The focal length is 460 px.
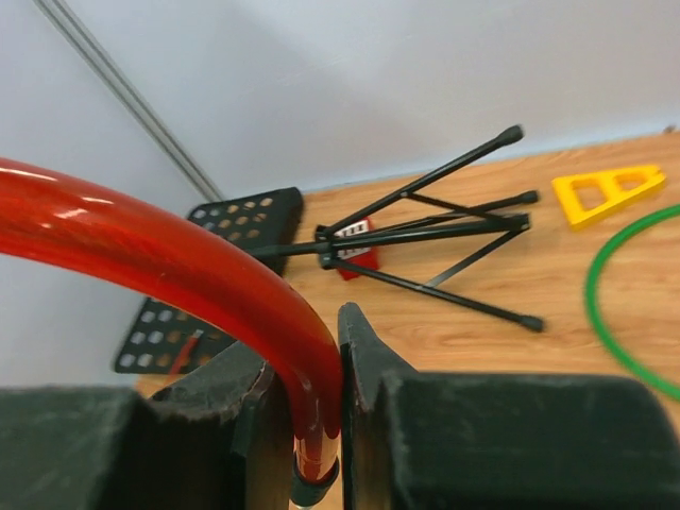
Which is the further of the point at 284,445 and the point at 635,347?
the point at 635,347

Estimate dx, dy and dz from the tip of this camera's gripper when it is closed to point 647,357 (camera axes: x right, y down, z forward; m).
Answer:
(0.329, 0.090, 0.326)

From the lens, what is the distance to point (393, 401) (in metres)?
0.034

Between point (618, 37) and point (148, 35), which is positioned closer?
point (618, 37)

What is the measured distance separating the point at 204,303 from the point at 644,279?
595 millimetres

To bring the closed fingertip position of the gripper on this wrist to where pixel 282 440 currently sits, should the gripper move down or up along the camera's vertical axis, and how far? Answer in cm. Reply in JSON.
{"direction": "down", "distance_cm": 2.4}

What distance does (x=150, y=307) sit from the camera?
84.4 centimetres

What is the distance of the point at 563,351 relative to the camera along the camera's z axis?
518 mm

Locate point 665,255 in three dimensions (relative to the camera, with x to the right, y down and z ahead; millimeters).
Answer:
(386, 1, 538)

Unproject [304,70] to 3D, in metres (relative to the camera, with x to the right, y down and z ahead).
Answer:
(-0.060, -0.310, 0.762)

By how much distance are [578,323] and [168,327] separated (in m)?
0.632

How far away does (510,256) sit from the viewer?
0.634 meters

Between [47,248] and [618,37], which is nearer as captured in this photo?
[47,248]

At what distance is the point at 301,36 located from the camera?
2.351 ft

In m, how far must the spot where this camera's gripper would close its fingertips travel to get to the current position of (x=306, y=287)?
0.628

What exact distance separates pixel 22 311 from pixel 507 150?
2.741 feet

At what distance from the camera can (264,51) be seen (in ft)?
2.481

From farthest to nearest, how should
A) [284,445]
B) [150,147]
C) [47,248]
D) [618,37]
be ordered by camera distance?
[150,147] → [618,37] → [284,445] → [47,248]

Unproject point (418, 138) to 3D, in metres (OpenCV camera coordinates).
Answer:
(0.138, -0.206, 0.806)

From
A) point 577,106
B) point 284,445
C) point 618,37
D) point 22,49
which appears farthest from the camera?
point 22,49

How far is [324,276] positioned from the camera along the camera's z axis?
30.44 inches

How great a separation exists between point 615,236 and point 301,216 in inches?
21.16

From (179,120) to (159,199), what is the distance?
6.64 inches

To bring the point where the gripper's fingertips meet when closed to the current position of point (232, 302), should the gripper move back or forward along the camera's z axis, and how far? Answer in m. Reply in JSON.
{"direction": "back", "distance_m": 0.077}

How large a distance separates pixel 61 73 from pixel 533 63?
78.8cm

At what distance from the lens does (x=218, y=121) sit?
905 millimetres

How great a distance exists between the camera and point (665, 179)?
60.4 cm
